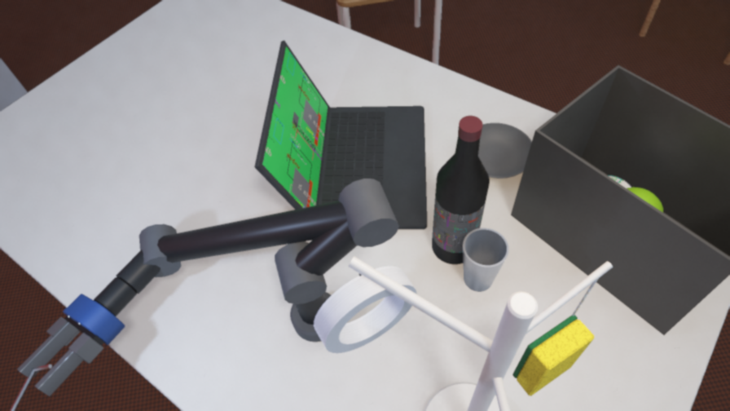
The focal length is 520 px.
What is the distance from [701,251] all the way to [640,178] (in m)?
0.294

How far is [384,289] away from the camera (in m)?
0.487

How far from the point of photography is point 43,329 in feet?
6.013

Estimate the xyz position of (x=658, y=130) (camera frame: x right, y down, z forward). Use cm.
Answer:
(46.5, -11.9, 82.9)

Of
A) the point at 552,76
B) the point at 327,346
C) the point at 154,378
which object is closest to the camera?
the point at 327,346

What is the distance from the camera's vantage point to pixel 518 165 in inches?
39.03

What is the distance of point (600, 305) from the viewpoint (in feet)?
2.724

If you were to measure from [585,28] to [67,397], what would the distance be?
8.736 feet

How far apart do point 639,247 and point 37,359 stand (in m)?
0.861

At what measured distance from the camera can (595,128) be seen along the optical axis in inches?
36.54

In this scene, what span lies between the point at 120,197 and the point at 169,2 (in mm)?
642

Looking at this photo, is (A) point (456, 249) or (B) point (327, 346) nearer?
(B) point (327, 346)

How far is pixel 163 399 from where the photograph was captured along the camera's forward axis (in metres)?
1.666

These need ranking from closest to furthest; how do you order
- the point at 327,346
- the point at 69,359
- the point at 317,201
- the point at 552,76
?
the point at 327,346 → the point at 69,359 → the point at 317,201 → the point at 552,76

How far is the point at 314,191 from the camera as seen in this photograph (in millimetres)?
961

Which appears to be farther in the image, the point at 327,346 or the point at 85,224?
the point at 85,224

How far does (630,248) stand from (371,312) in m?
0.413

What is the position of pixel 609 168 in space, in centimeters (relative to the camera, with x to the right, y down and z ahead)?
(44.7, -6.8, 95.7)

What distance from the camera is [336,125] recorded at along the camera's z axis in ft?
3.529

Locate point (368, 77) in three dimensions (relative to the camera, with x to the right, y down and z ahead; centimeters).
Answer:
(0.8, -28.6, 117.0)

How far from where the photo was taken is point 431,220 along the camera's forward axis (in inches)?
37.09

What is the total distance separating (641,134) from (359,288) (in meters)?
0.622
